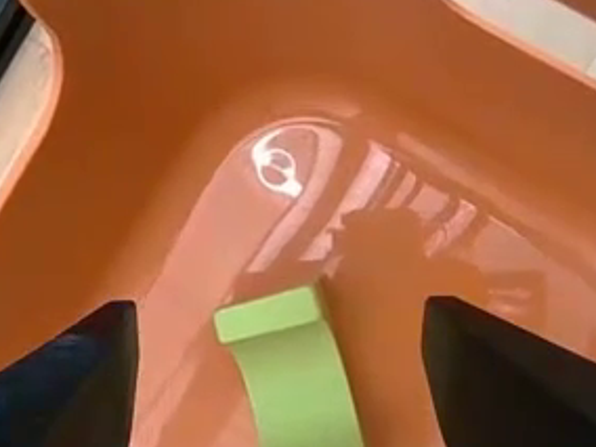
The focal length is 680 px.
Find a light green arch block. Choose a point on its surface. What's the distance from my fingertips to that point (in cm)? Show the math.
Where the fingertips would meet: at (280, 341), depth ≈ 11.0 cm
Light green arch block: at (294, 403), depth ≈ 19.1 cm
Ahead = object depth - fingertip depth = 19.1 - 11.0 = 8.1 cm
Right of the fingertips ≈ 1.2 cm
Down from the fingertips ≈ 3.2 cm
Distance = sqrt(ahead^2 + right^2 + down^2) = sqrt(8.1^2 + 1.2^2 + 3.2^2) = 8.8 cm
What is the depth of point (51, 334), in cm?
20.5
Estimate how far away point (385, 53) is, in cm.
16.5
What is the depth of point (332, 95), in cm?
20.3
